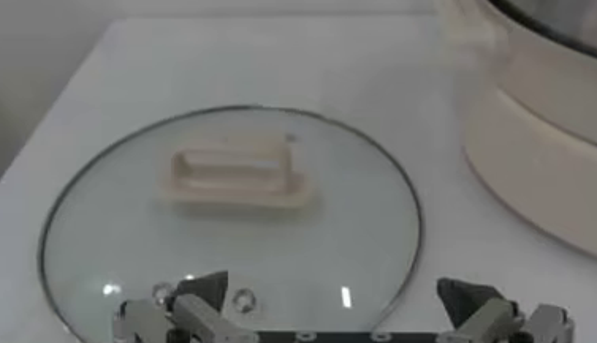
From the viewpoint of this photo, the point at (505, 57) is 13 inches away.
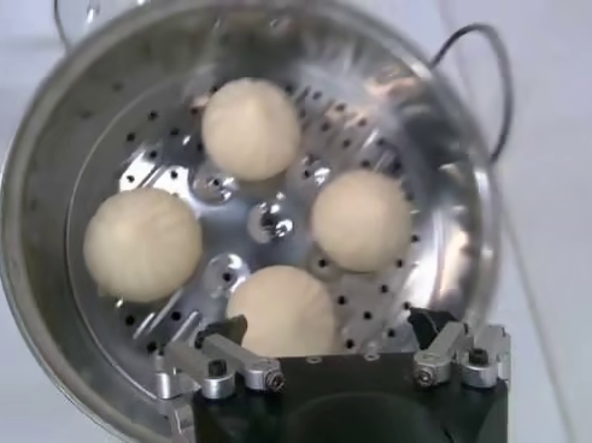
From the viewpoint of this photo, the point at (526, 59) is 22 inches away.
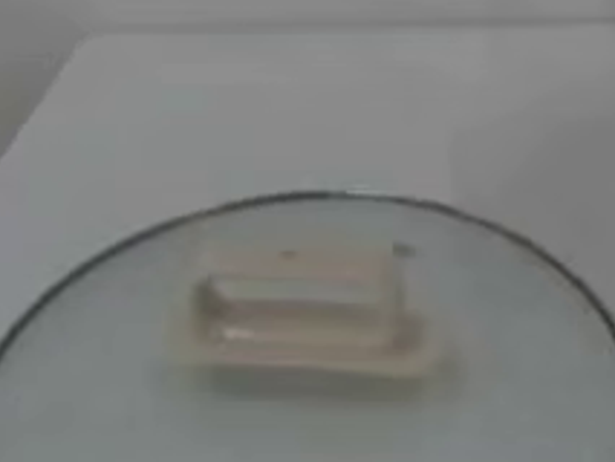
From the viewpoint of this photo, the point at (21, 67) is 29 inches away.
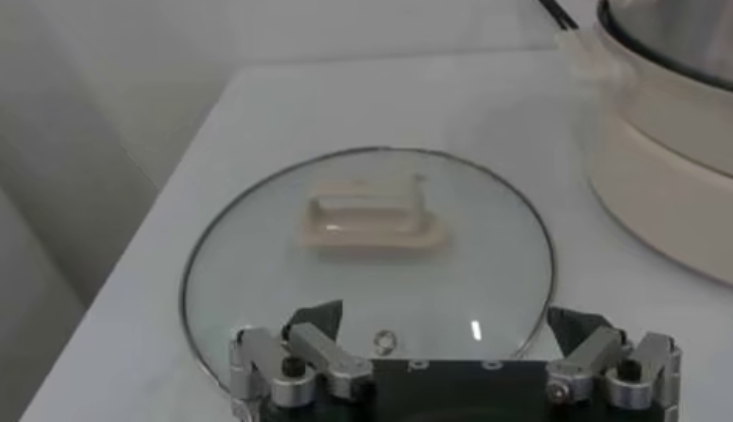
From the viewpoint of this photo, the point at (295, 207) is 18 inches away.
